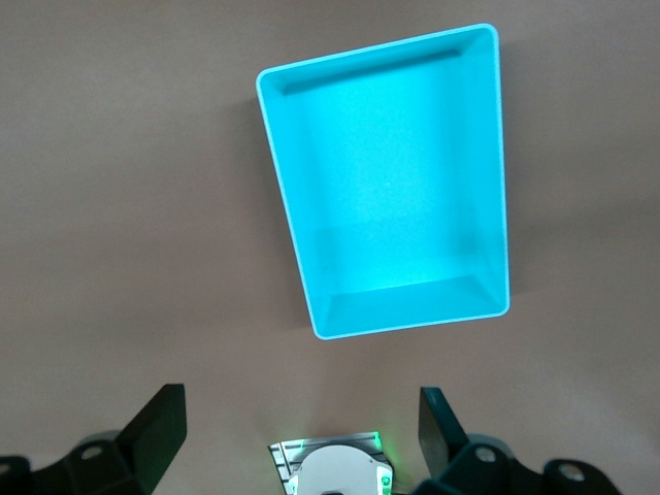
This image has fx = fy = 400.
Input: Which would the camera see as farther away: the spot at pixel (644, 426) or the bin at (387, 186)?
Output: The spot at pixel (644, 426) is more distant.
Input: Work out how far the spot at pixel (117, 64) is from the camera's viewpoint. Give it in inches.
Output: Depth: 19.5 inches.
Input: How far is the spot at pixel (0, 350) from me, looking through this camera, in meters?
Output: It's roughly 0.657 meters from the lens.
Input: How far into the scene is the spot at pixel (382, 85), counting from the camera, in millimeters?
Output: The camera is 491 millimeters from the spot at pixel (382, 85).
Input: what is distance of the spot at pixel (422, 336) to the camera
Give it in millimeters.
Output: Roughly 611 millimeters from the viewpoint.
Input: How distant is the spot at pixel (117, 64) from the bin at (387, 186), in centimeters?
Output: ~37.6 centimeters
